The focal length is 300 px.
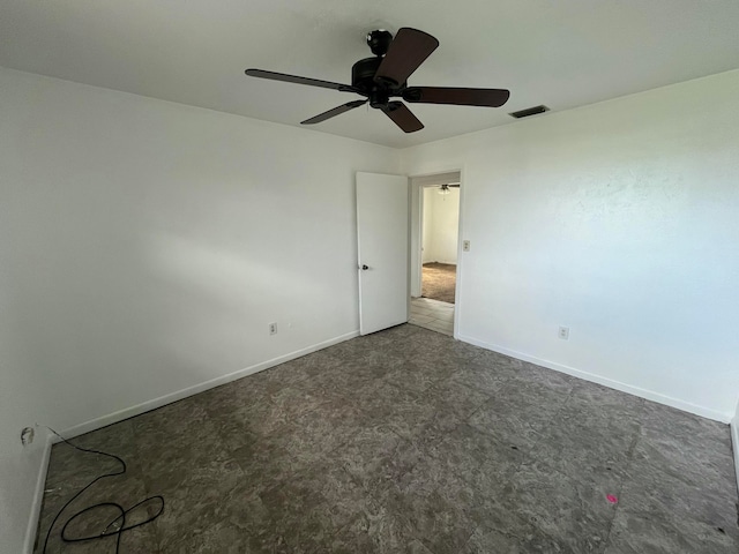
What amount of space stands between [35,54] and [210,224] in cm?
129

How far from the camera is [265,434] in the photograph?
6.97 feet

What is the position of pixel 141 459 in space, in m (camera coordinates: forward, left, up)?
(1.91, 1.47, -1.18)

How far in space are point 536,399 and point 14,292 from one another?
12.4 ft

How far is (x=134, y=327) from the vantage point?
2.28m

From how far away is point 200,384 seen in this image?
263cm

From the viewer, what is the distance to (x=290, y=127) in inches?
115

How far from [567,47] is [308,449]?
9.37ft

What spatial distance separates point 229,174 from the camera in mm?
2607

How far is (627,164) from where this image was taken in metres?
2.37

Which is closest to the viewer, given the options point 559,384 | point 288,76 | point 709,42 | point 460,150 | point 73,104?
point 288,76

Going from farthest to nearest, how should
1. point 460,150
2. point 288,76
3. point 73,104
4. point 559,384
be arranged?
point 460,150 → point 559,384 → point 73,104 → point 288,76

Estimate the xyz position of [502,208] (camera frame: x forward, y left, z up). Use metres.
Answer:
(3.12, -1.41, 0.72)

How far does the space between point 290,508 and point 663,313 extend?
301 cm

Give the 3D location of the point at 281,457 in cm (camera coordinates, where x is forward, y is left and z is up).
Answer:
(192, 57, -117)

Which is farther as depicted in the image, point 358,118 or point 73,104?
point 358,118

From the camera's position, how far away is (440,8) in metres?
1.32

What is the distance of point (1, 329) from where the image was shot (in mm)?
1703

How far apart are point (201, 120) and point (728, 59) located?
3583mm

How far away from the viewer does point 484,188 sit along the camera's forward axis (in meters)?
3.23

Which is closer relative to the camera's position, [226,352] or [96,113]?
[96,113]

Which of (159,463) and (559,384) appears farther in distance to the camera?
(559,384)

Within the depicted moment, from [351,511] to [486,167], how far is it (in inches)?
126
